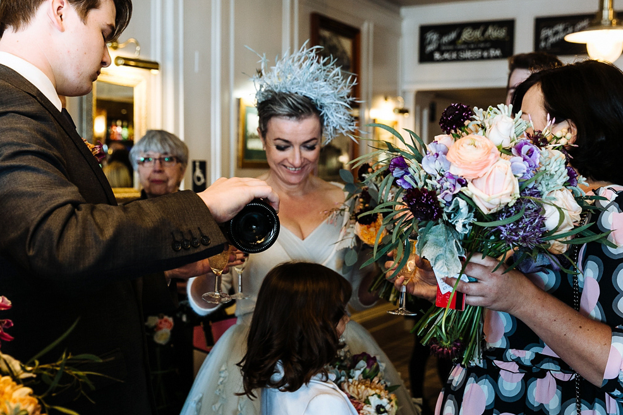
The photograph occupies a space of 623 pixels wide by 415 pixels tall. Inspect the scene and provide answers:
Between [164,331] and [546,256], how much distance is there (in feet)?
7.53

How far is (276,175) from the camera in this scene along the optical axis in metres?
2.63

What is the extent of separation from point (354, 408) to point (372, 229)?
59cm

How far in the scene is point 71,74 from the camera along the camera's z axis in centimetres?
122

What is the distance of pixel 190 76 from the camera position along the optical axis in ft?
15.2

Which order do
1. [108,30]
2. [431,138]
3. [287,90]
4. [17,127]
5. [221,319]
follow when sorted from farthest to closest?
[431,138]
[221,319]
[287,90]
[108,30]
[17,127]

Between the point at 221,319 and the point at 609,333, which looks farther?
the point at 221,319

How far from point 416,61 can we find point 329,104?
588cm

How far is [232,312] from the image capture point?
13.8 ft

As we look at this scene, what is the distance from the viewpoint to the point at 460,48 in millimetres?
7762

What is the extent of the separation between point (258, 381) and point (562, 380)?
845 mm

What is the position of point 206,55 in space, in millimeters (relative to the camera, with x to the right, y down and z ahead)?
(-793, -1147, 4787)

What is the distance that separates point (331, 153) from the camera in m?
6.47

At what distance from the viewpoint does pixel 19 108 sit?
1.05 metres

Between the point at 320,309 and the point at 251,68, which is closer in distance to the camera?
the point at 320,309

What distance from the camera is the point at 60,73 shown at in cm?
121

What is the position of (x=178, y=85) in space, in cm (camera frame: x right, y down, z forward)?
(-94, -87, 450)

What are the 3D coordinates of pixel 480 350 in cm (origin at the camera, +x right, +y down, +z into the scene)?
(39, 34, 149)

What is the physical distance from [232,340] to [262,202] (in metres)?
1.27

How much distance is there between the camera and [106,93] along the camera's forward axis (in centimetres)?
394

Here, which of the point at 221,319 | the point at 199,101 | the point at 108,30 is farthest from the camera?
the point at 199,101

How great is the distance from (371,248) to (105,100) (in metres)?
2.37

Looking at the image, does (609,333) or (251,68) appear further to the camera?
(251,68)
